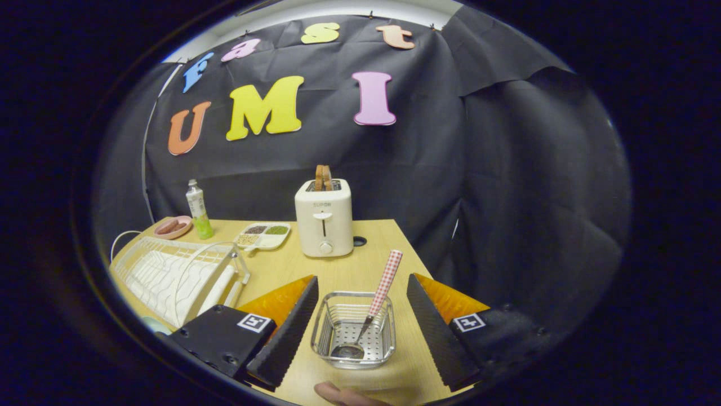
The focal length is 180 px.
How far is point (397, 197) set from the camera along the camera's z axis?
775mm

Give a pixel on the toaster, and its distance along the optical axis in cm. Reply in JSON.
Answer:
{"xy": [324, 224], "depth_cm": 39.8}

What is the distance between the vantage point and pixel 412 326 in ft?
0.77

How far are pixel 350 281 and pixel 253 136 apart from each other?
0.73 m

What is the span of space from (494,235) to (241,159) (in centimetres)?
108.9

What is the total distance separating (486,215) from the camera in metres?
0.61

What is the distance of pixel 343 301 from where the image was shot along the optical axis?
0.988 ft

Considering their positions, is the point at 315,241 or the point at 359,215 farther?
the point at 359,215

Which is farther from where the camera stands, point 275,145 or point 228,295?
point 275,145

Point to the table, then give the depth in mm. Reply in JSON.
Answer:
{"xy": [338, 270], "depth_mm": 403}

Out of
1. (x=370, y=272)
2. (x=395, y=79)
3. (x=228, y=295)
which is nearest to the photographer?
(x=228, y=295)

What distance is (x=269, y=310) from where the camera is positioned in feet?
0.26

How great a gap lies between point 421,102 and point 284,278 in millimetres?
881

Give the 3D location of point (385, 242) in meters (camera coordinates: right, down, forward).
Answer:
(0.061, 0.126, 0.551)

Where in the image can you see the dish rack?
(174,276)

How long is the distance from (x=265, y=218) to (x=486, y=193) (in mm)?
942

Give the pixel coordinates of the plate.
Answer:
(152,324)

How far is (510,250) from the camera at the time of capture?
1.506 feet

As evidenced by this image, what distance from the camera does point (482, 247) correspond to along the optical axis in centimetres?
62.4

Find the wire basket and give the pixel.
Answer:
[354,355]

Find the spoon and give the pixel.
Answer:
[378, 304]

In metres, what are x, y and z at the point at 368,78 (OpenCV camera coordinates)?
(0.012, -0.633, 0.583)

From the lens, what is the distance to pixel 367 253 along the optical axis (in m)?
0.49
